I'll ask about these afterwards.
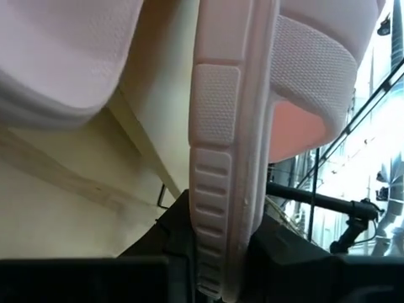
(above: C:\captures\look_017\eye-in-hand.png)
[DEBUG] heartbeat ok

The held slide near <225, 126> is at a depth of 67 mm.
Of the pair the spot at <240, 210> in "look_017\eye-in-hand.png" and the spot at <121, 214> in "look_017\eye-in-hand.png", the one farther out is the spot at <121, 214> in "look_017\eye-in-hand.png".
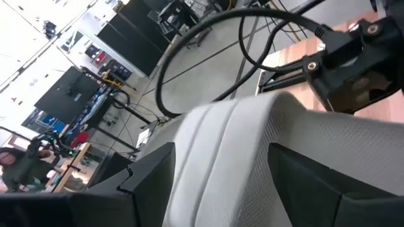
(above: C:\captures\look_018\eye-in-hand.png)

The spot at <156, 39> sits 5296 mm from the camera.
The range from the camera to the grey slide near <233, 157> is 111 mm.
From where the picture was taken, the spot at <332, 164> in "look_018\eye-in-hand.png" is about 113 mm away.
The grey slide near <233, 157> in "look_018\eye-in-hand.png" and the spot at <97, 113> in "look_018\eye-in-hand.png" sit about 2916 mm from each other.
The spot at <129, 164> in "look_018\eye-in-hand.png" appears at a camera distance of 2418 mm.
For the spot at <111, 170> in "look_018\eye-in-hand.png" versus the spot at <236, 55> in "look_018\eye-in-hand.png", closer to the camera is the spot at <111, 170> in "look_018\eye-in-hand.png".
